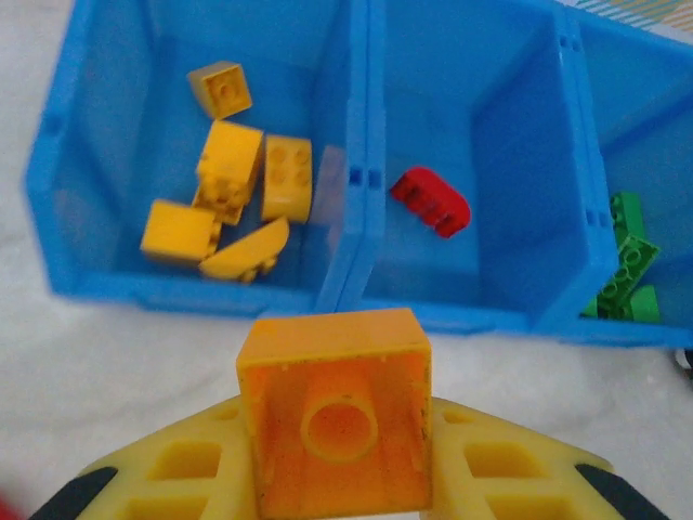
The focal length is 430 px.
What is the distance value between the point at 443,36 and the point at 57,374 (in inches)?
13.97

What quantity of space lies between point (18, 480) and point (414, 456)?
271mm

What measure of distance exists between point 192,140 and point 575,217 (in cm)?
27.2

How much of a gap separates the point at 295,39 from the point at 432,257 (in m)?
0.20

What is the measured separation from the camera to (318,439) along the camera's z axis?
0.07 meters

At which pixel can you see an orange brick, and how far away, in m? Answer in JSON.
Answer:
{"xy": [330, 379], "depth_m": 0.071}

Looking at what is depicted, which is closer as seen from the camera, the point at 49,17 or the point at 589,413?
the point at 49,17

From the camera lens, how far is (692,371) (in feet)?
1.22

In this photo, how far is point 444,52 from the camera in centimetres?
33.8

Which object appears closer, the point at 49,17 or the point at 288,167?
the point at 288,167

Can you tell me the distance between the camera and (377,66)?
24.5cm

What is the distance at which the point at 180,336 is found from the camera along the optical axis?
0.28m

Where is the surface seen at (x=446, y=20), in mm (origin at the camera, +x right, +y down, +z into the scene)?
(78, -178, 311)

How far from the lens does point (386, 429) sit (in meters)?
0.07

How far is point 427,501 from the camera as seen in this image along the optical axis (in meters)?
0.07

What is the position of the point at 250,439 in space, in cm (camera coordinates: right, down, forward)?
(-1.5, 2.9, 7.0)

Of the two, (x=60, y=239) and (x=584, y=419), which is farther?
(x=584, y=419)

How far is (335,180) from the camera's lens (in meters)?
0.24
